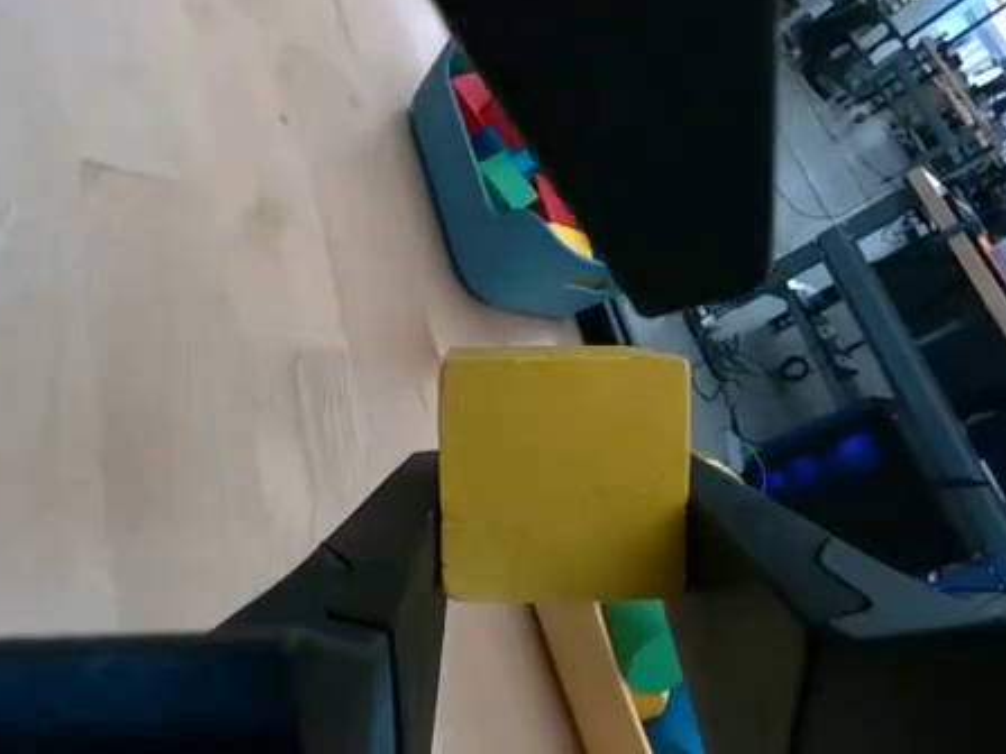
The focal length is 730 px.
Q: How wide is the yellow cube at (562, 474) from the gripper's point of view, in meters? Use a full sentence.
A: The width across the yellow cube at (562, 474) works out to 0.030 meters.
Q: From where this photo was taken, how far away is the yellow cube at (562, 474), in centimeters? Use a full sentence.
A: The camera sees the yellow cube at (562, 474) at a depth of 8.8 centimeters.
